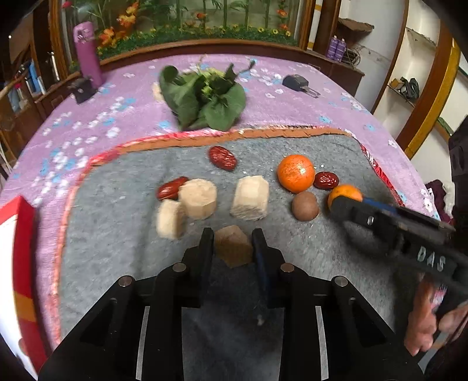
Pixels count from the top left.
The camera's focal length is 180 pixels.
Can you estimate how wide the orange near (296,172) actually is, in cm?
3.4cm.

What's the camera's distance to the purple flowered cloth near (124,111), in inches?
10.0in.

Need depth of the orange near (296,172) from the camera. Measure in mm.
147mm.

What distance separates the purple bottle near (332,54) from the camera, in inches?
37.2in.

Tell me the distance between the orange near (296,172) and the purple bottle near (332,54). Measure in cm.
152.2cm.

